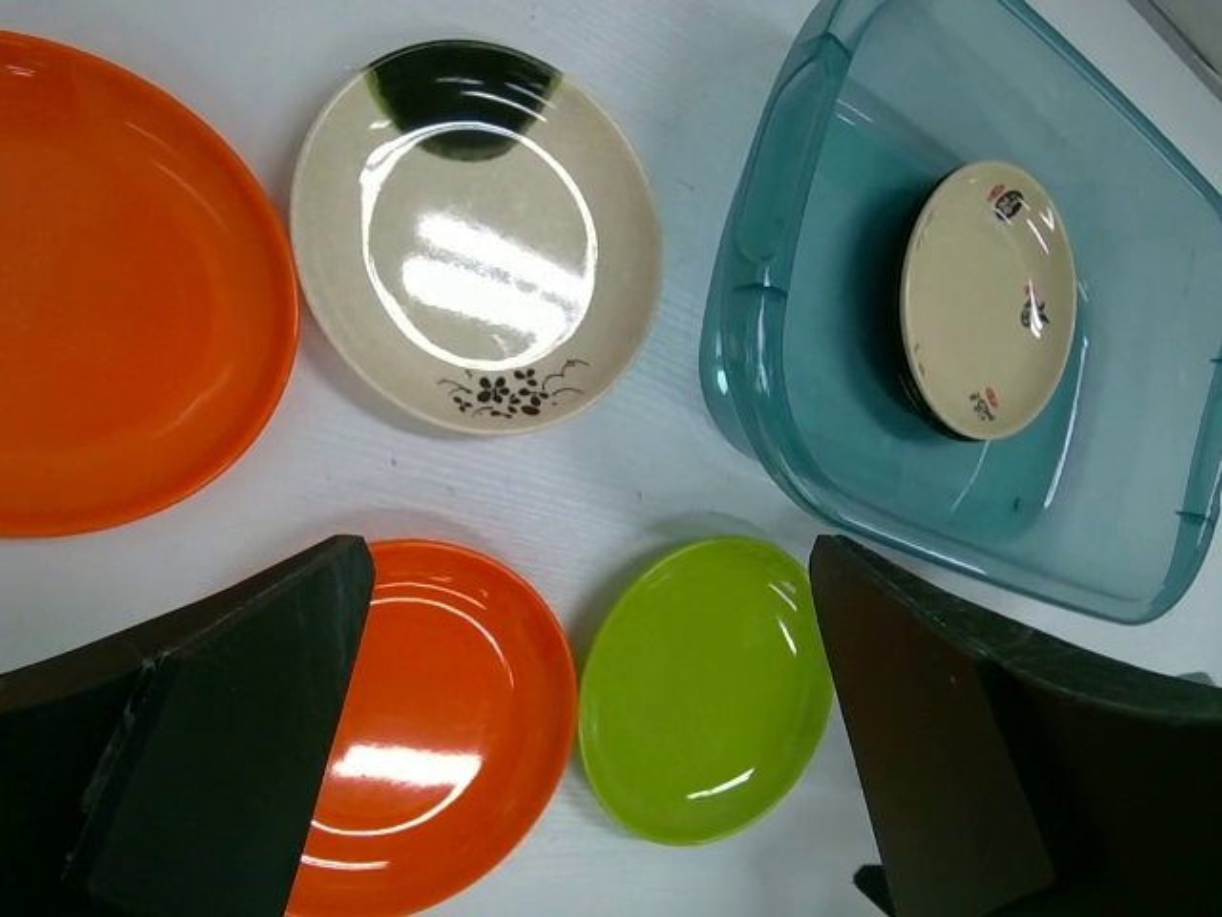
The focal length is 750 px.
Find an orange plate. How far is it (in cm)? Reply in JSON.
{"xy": [149, 281], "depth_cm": 24.7}
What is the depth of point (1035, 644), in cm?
8.9
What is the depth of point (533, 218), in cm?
31.0
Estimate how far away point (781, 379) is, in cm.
27.9
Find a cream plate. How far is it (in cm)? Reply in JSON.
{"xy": [478, 237], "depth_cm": 30.0}
